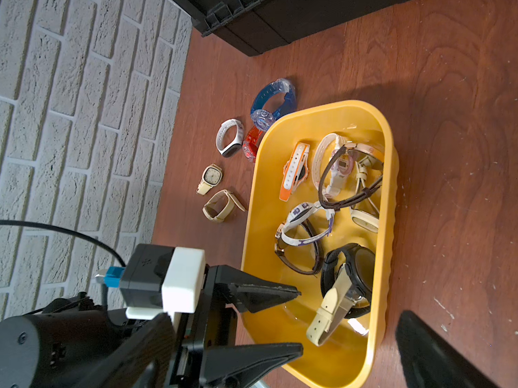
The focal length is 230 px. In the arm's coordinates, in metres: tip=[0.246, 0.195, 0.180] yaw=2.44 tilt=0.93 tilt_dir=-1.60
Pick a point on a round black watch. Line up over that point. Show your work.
Round black watch: pixel (357, 263)
Spot straight below the gripper: (381, 292)
Error right in the image ~ -0.030 m
Error up in the image ~ 0.018 m
Image right, in the arm's axes = (cos(yaw), sin(yaw)) = (cos(2.44), sin(2.44)) = (-0.764, 0.645)
Image up, in the arm's axes = (-sin(yaw), cos(yaw)) = (-0.645, -0.764)
Move = error right * image right + error up * image up = -0.030 * (-0.764, 0.645) + 0.018 * (-0.645, -0.764) = (0.011, -0.033) m
New position = tip + move = (0.246, 0.195) + (0.011, -0.033) = (0.257, 0.162) m
Distance to move = sqrt(0.011**2 + (-0.033)**2) = 0.035 m
Lined up already (within 0.02 m)? 0.035 >= 0.02, so no
